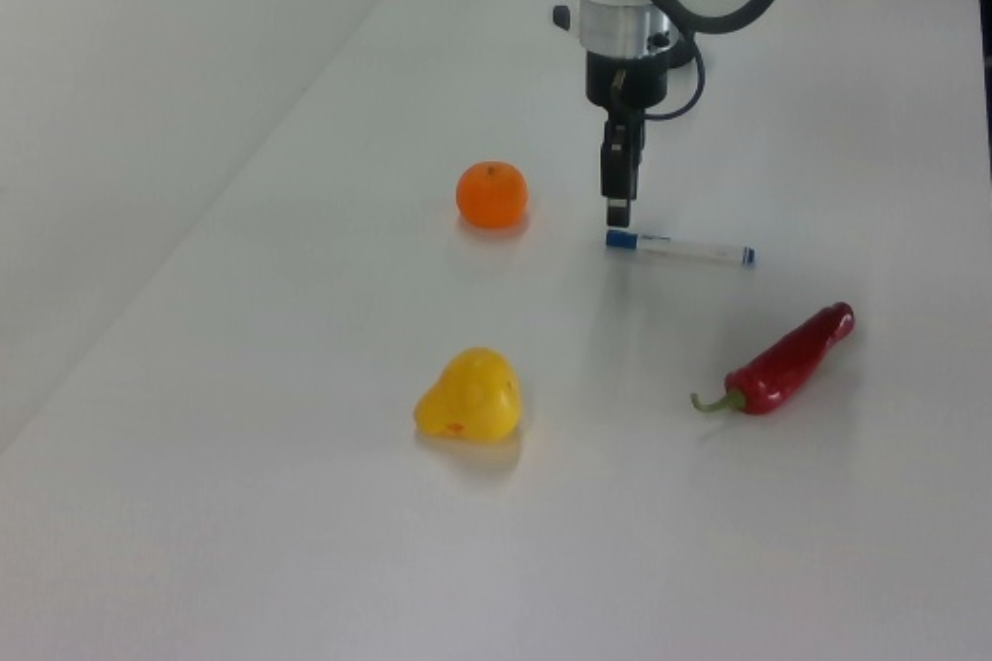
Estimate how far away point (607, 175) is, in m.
1.061
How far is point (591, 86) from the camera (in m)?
1.064
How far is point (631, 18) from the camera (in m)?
1.002
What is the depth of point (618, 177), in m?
1.058
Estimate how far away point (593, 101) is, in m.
1.067
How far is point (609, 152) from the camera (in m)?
1.044
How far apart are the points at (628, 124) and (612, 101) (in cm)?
2.6
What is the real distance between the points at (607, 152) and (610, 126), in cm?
3.2
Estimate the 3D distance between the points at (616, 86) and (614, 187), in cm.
9.5
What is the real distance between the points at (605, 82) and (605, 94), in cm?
1.1
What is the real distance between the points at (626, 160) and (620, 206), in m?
0.068
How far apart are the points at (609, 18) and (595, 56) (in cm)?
5.6
